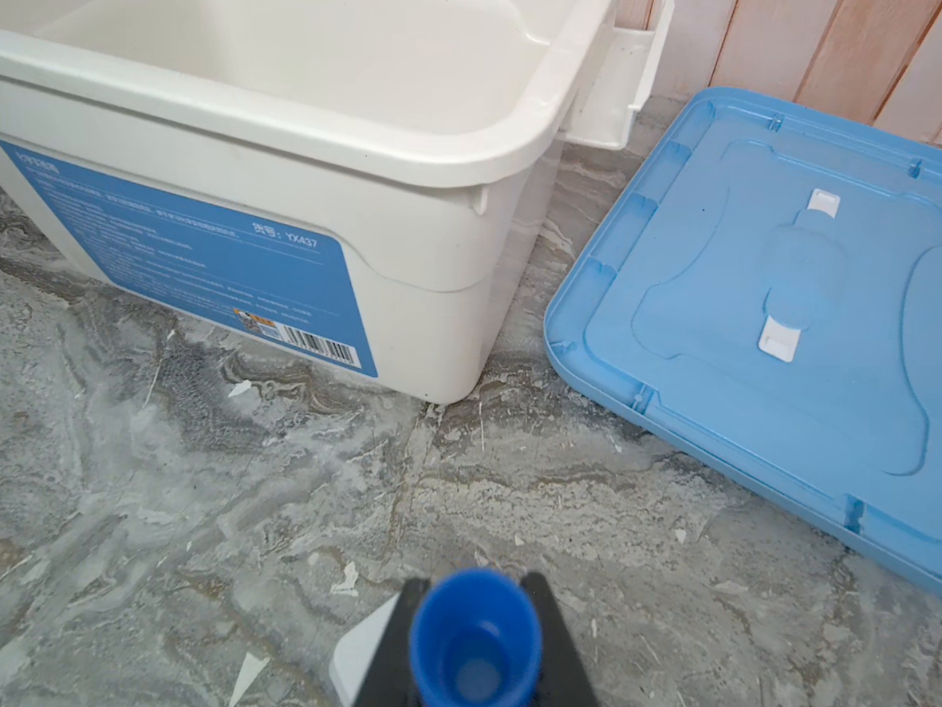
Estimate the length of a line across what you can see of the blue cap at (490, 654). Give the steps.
Physical size ~ 1.7 cm
Opposite edges: (410, 654), (541, 654)
Apparent size = 541 - 410 = 131 px
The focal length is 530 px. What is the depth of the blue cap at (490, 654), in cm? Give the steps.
Distance = focal length * physical size / apparent size = 530 * 1.7 / 131 = 6.9 cm
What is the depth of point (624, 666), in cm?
21.9
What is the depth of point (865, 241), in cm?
36.6
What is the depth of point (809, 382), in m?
0.296
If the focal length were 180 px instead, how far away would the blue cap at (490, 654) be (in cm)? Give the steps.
Distance = focal length * physical size / apparent size = 180 * 1.7 / 131 = 2.3 cm
